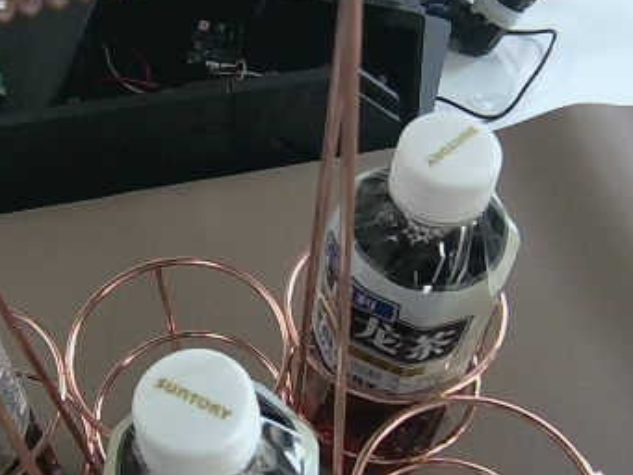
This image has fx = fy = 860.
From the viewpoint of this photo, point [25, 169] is 56.4 cm away.
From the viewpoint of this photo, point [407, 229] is 28.7 cm away.
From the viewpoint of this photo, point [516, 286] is 49.8 cm away.
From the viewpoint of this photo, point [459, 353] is 32.6 cm away.
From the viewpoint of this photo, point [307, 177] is 54.3 cm away.
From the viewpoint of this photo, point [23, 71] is 65.6 cm away.
